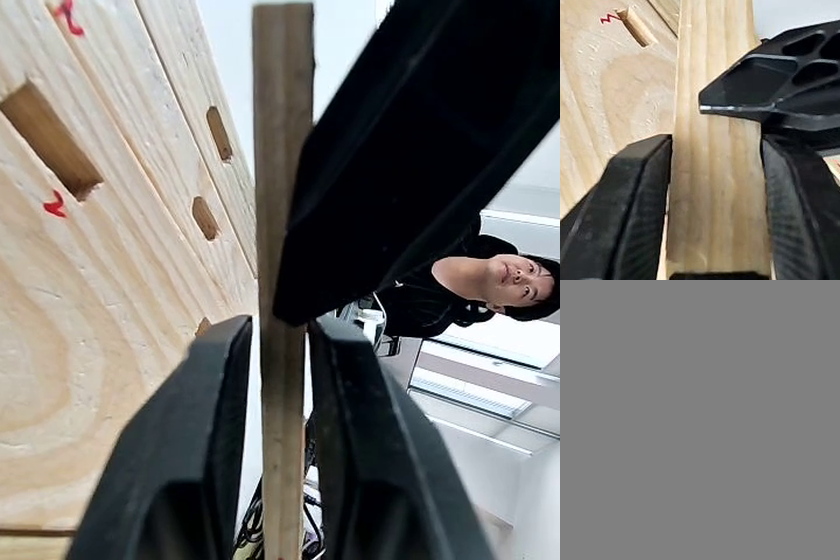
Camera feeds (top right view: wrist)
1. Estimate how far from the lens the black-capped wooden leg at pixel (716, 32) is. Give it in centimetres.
12.1 centimetres
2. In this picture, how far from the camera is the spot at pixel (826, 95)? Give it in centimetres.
9.6 centimetres
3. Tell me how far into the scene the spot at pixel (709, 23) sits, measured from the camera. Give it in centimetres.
12.3 centimetres
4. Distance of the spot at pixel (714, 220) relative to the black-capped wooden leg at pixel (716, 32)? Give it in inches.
2.8 inches
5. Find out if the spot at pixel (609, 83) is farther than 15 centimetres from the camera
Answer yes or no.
yes
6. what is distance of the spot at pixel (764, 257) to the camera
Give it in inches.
3.4 inches
